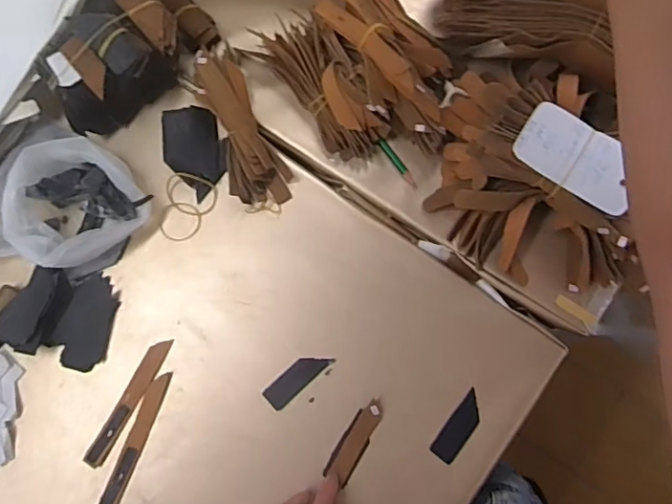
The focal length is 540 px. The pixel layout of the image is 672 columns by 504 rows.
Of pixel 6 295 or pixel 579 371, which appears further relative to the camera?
pixel 579 371

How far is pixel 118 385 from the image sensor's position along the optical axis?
49.2 cm

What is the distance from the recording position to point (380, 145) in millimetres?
516

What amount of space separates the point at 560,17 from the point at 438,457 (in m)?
0.397

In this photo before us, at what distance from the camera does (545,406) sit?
1100 millimetres

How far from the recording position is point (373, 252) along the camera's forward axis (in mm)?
506

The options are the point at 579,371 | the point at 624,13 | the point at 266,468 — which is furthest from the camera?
the point at 579,371

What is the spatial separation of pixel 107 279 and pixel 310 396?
0.718ft

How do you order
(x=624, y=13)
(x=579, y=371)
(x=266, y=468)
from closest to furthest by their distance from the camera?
(x=624, y=13) → (x=266, y=468) → (x=579, y=371)

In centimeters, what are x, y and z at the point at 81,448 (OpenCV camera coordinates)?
(-22.6, 17.4, 48.3)

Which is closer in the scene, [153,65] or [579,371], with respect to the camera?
[153,65]

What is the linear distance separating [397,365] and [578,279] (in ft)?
0.595

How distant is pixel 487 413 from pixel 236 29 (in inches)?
17.26

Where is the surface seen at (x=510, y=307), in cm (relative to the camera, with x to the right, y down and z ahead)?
(16.0, 5.1, 49.5)

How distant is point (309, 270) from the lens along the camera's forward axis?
1.669 ft

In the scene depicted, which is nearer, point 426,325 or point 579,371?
point 426,325

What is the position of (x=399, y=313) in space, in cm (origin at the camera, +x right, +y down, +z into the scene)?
(5.8, 5.6, 49.9)

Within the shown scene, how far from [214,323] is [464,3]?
37.3cm

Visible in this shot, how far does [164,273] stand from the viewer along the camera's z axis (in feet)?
1.674

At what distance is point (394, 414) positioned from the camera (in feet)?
1.586

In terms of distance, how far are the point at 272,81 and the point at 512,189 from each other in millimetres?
252

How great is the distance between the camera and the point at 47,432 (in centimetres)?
48.7

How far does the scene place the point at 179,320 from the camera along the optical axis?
19.76 inches
